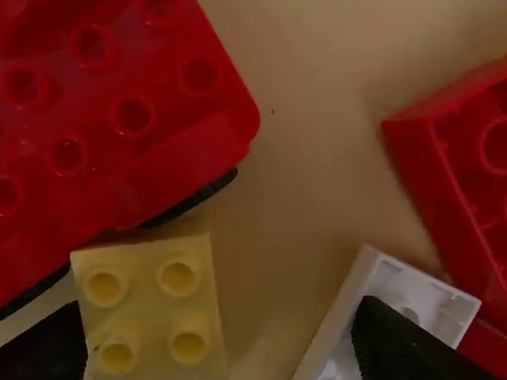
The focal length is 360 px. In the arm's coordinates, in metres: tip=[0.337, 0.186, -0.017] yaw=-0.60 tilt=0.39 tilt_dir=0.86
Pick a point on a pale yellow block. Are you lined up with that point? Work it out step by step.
Pale yellow block: pixel (146, 290)
Where the gripper would land: (222, 318)
Gap right in the image ≈ -0.018 m
Gap up in the image ≈ 0.013 m
Image right, in the arm's axes = (cos(yaw), sin(yaw)) = (cos(-0.60), sin(-0.60)) = (0.825, -0.565)
Image up, in the arm's axes = (-sin(yaw), cos(yaw)) = (0.565, 0.825)
Move = gap right · image right + gap up · image up = -0.018 · (0.825, -0.565) + 0.013 · (0.565, 0.825) = (-0.008, 0.021) m
New position = tip + move = (0.337, 0.186) + (-0.008, 0.021) = (0.329, 0.207) m
Distance to move = √((-0.008)² + 0.021²) = 0.022 m
Lined up (within 0.02 m)? 0.022 ≥ 0.02, so no
